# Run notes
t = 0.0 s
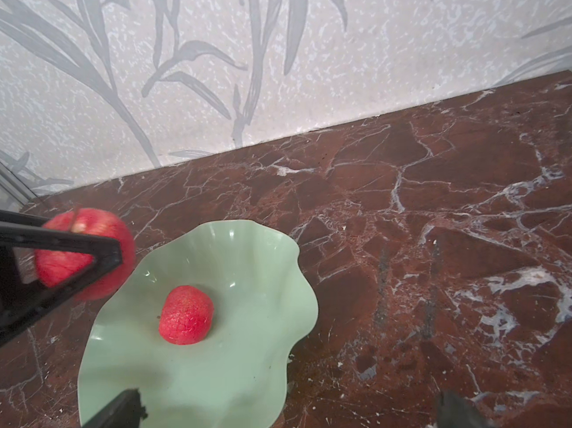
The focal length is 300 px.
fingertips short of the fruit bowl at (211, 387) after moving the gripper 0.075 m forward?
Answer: yes
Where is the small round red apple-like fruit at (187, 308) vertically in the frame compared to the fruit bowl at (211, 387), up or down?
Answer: up
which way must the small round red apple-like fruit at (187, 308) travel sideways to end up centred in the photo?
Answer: right
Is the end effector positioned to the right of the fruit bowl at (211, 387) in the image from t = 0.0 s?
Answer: yes
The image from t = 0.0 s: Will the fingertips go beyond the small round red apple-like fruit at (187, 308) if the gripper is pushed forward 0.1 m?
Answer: no
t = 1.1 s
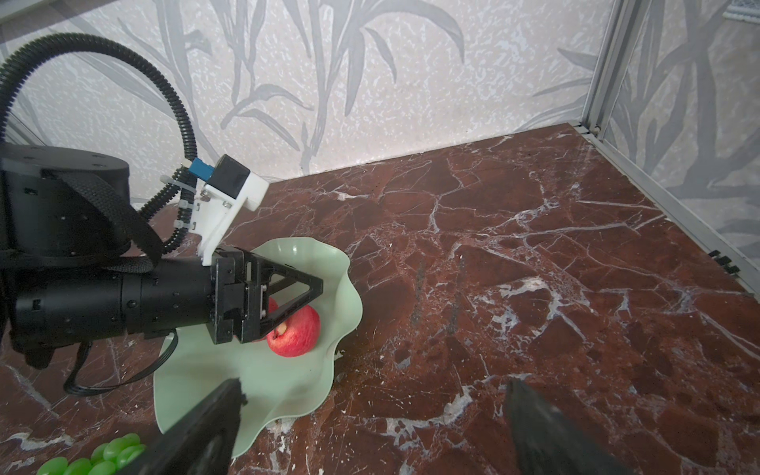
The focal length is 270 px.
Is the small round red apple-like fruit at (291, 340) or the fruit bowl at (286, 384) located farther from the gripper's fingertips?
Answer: the fruit bowl
